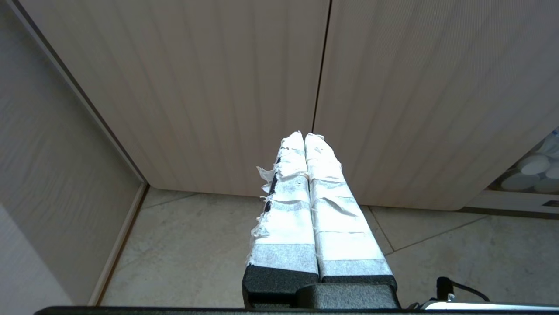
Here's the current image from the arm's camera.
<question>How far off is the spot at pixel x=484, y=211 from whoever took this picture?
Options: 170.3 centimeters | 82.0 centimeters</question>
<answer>82.0 centimeters</answer>
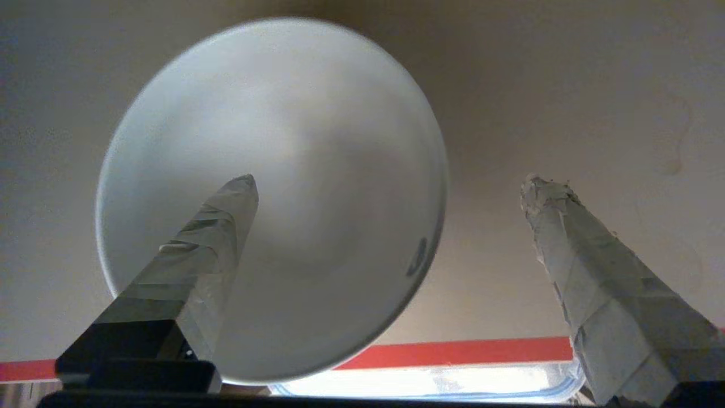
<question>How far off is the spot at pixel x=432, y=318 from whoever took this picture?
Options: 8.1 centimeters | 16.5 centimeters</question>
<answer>16.5 centimeters</answer>
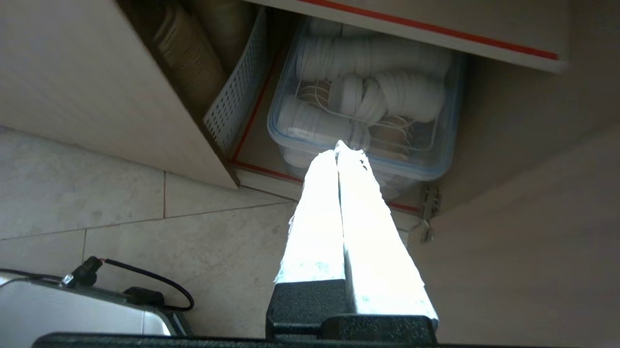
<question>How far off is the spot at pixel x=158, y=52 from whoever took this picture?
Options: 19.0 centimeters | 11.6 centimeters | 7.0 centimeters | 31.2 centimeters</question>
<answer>31.2 centimeters</answer>
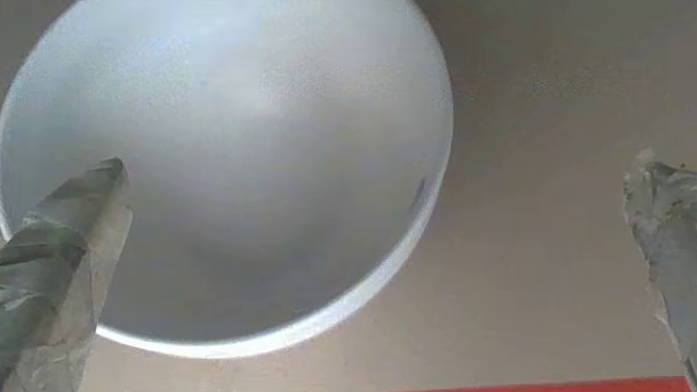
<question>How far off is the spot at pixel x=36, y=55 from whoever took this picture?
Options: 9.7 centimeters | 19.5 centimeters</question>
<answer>19.5 centimeters</answer>
